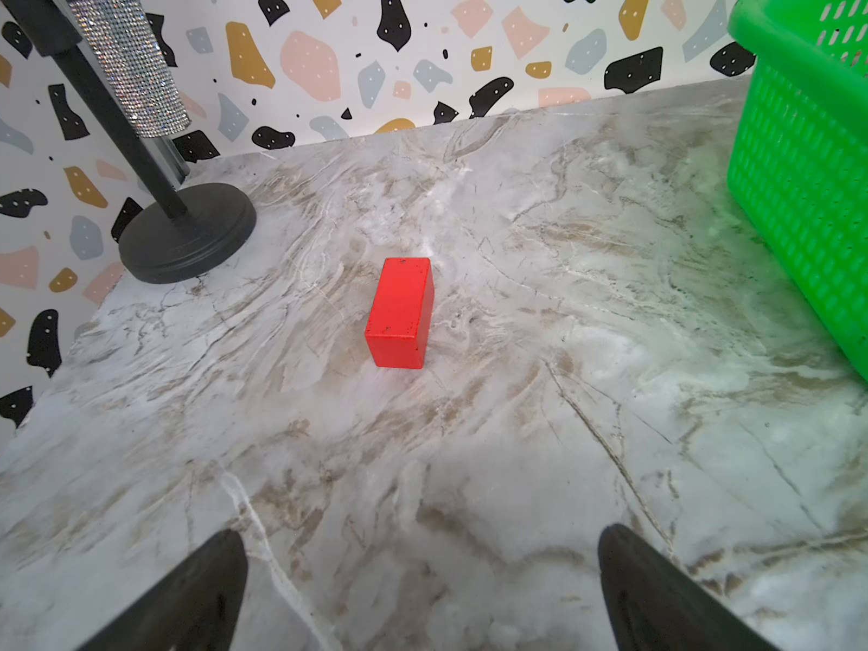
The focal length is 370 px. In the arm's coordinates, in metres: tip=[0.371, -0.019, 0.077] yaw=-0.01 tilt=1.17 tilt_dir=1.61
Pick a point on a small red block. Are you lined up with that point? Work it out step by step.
Small red block: at (403, 304)
Where the gripper would land if lowered straight down: (442, 589)
Offset right in the picture ≈ -0.015 m
Offset up in the picture ≈ 0.119 m
Picture right, in the arm's axes = (cos(yaw), sin(yaw)) = (cos(-0.01), sin(-0.01)) = (1.000, -0.010)
Picture up, in the arm's axes = (-sin(yaw), cos(yaw)) = (0.010, 1.000)
Move = offset right × picture right + offset up × picture up = -0.015 × (1.000, -0.010) + 0.119 × (0.010, 1.000) = (-0.014, 0.119) m
Target = tip + move = (0.371, -0.019) + (-0.014, 0.119) = (0.357, 0.100) m
Length of the move = √((-0.014)² + 0.119²) = 0.120 m
Lined up (within 0.02 m)? 0.120 ≥ 0.02, so no
